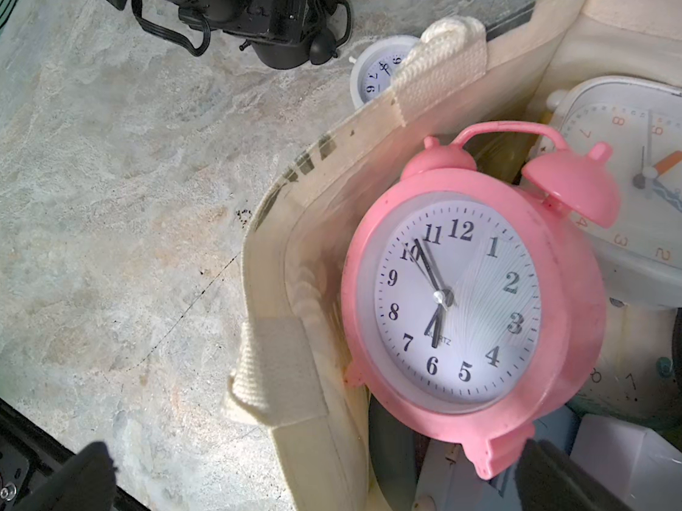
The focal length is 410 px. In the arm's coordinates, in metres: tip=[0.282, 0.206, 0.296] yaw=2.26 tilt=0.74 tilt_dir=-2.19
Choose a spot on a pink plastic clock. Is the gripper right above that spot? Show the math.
Pink plastic clock: pixel (472, 299)
Spot straight below the gripper: (365, 399)
Offset right in the image: about 0.050 m
Offset up in the image: about 0.042 m
Image right, in the arm's axes = (cos(yaw), sin(yaw)) = (cos(2.26), sin(2.26)) = (-0.636, 0.772)
Image up, in the arm's axes = (-sin(yaw), cos(yaw)) = (-0.772, -0.636)
Move = offset right * image right + offset up * image up = 0.050 * (-0.636, 0.772) + 0.042 * (-0.772, -0.636) = (-0.064, 0.012) m
Target = tip + move = (0.282, 0.206) + (-0.064, 0.012) = (0.218, 0.218) m
Distance to move = sqrt((-0.064)^2 + 0.012^2) = 0.065 m
Lined up (within 0.02 m)? 0.065 >= 0.02, so no
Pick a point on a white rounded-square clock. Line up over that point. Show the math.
White rounded-square clock: pixel (675, 186)
Spot straight below the gripper: (365, 399)
Offset right in the image: about 0.143 m
Offset up in the image: about 0.091 m
Image right, in the arm's axes = (cos(yaw), sin(yaw)) = (cos(2.26), sin(2.26)) = (-0.636, 0.772)
Image up, in the arm's axes = (-sin(yaw), cos(yaw)) = (-0.772, -0.636)
Move = offset right * image right + offset up * image up = 0.143 * (-0.636, 0.772) + 0.091 * (-0.772, -0.636) = (-0.161, 0.053) m
Target = tip + move = (0.282, 0.206) + (-0.161, 0.053) = (0.121, 0.259) m
Distance to move = sqrt((-0.161)^2 + 0.053^2) = 0.169 m
Already lined up (within 0.02 m)? 0.169 >= 0.02, so no
